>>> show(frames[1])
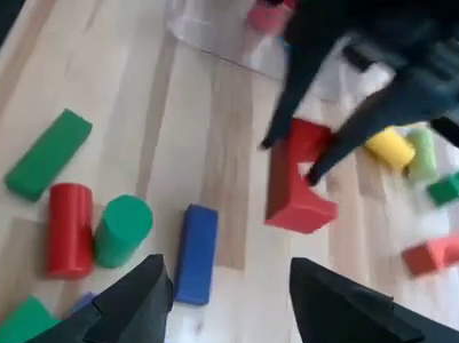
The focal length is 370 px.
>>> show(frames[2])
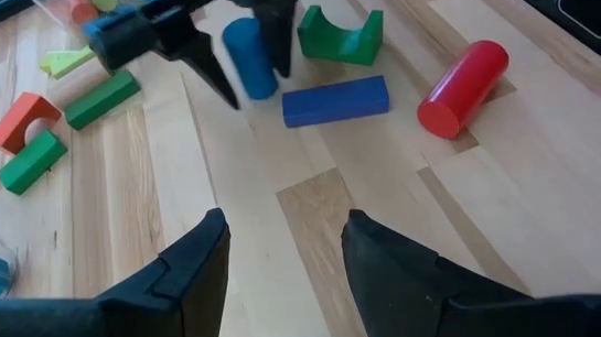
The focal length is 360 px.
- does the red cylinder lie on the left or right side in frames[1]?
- Left
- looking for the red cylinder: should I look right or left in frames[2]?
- Right
